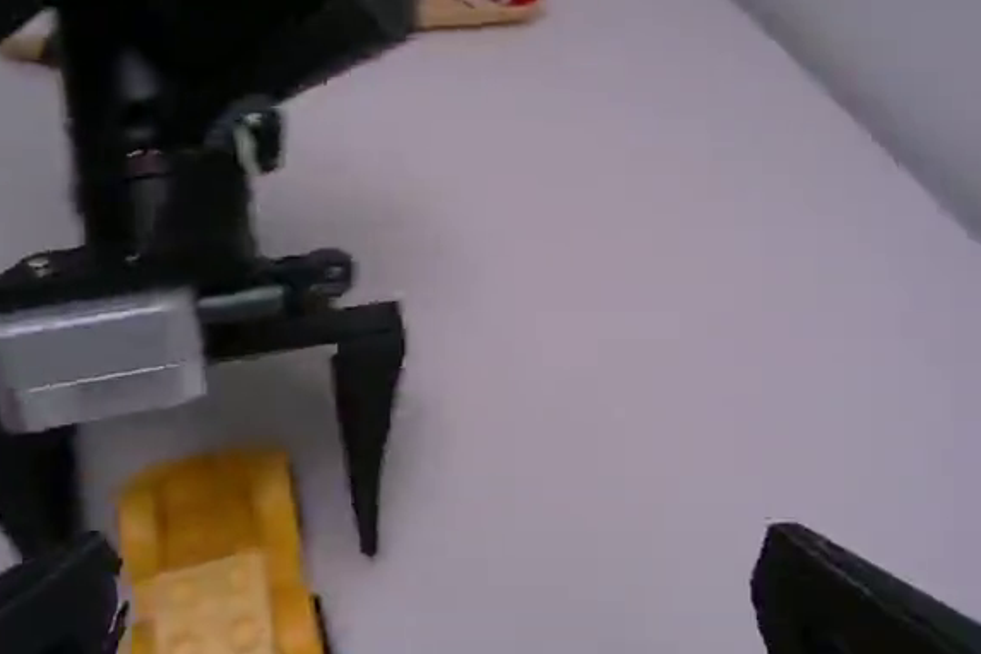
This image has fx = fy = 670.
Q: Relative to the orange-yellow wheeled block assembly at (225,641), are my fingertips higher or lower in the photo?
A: higher
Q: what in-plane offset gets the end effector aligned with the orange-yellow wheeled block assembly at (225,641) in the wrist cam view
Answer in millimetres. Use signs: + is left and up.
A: 60, -90
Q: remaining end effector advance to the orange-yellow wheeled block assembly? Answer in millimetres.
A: 59
